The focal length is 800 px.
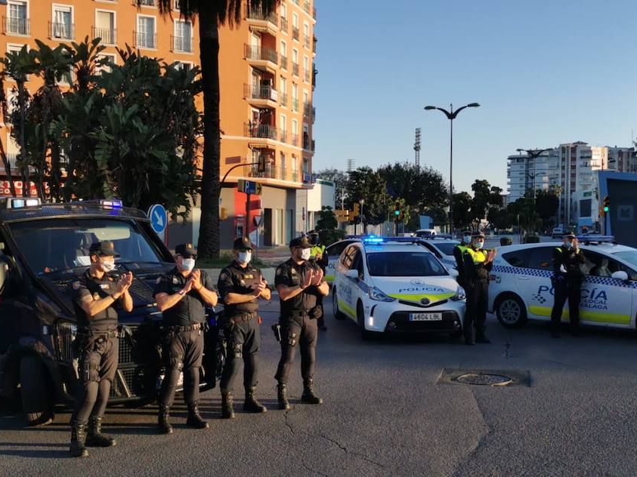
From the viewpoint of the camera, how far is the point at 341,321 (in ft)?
46.9

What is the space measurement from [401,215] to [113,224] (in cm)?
6533

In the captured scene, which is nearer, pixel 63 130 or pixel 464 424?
pixel 464 424

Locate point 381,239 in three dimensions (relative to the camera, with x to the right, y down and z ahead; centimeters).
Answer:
(115, 2, 1446)

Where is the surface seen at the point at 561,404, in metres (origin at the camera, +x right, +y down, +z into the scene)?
(2.32, 1.59, 7.63)

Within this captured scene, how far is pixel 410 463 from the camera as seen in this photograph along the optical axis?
5818 millimetres

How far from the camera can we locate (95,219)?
25.5ft

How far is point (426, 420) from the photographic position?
7.04m

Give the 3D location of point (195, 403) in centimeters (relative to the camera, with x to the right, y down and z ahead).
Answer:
(-104, 139, 681)

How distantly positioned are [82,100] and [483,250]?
15.9 meters

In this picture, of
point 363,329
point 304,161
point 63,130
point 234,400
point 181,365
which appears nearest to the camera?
point 181,365

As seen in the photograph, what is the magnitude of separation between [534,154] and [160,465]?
223 ft

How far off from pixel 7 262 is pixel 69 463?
73.4 inches

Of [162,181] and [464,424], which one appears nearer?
[464,424]

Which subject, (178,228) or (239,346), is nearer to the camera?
(239,346)

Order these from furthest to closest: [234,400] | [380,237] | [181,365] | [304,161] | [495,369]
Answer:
[304,161] → [380,237] → [495,369] → [234,400] → [181,365]

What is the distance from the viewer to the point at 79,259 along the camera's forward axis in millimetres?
7359

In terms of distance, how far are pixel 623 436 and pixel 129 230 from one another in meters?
4.97

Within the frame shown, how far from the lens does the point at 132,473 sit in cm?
566

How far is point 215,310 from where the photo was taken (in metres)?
7.46

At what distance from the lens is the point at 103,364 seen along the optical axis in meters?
6.06

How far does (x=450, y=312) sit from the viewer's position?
11.5 metres

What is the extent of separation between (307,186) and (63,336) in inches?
2168
